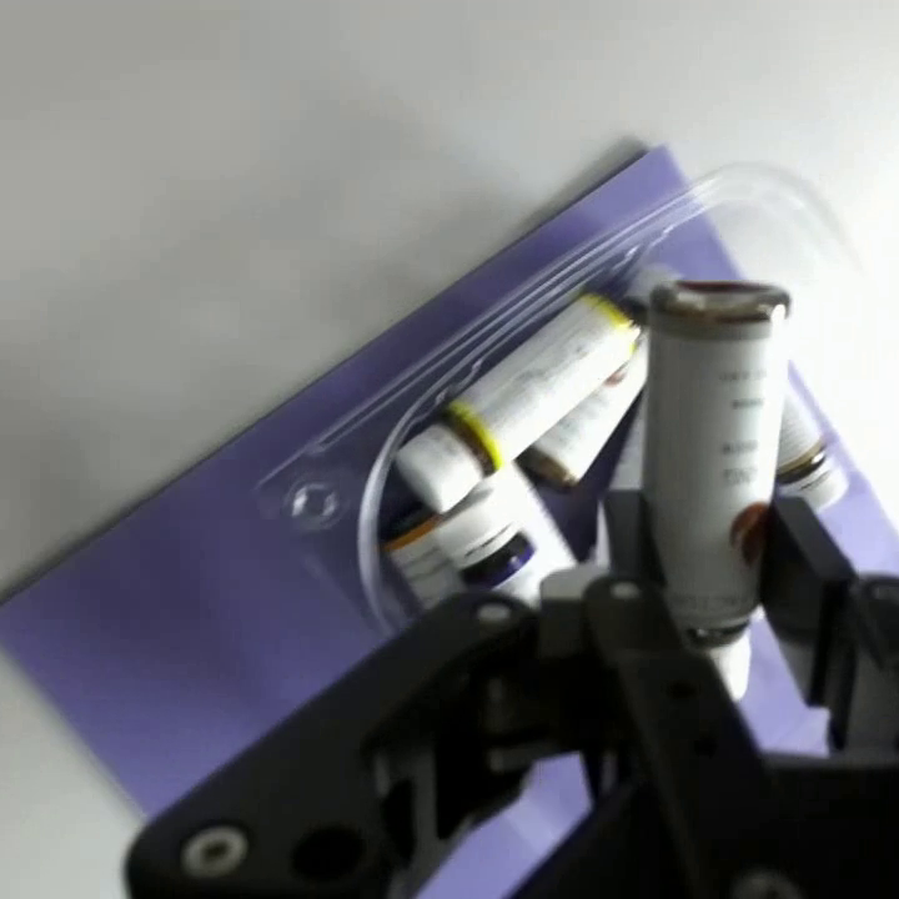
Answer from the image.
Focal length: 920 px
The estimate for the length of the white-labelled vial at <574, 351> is 3.1 in.
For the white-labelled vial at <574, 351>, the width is 0.9 in.
